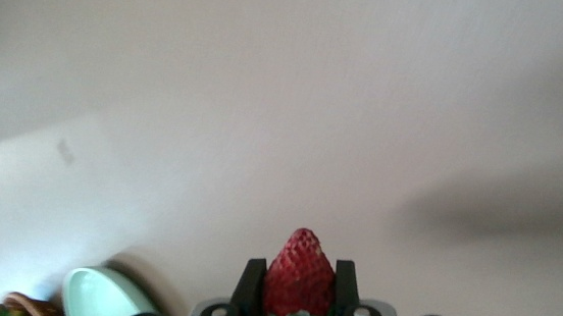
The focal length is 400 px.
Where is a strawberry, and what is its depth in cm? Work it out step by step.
Location: (299, 282)
Edge pixels: (263, 282), (335, 282)
Span in the image = 335 - 263 = 72 px
Real span ≈ 2.5 cm
Depth = focal length × real span / span in the image = 400 × 2.5 / 72 = 13.9 cm
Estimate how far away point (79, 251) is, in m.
0.49
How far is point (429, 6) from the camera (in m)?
0.19
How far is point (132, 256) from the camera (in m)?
0.42
